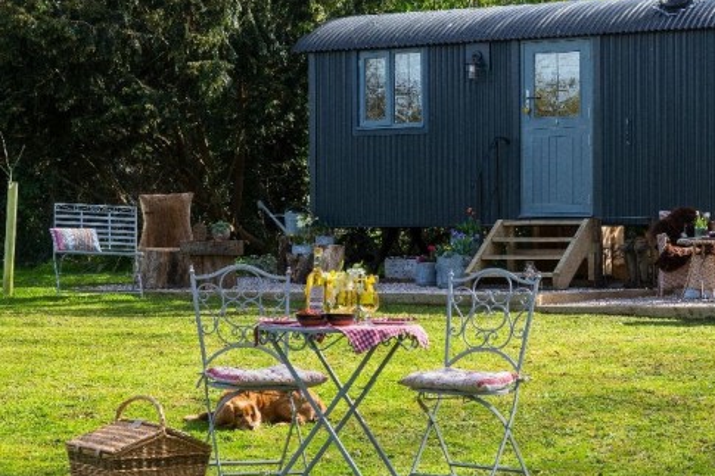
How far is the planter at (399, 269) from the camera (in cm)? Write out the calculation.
Opposite edges: (383, 269), (415, 269)
Physical size ≈ 35.2 cm
Apparent size = 415 - 383 = 32 px
Focal length ≈ 1670 px
Distance = focal length × physical size / apparent size = 1670 × 35.2 / 32 = 1837.0 cm
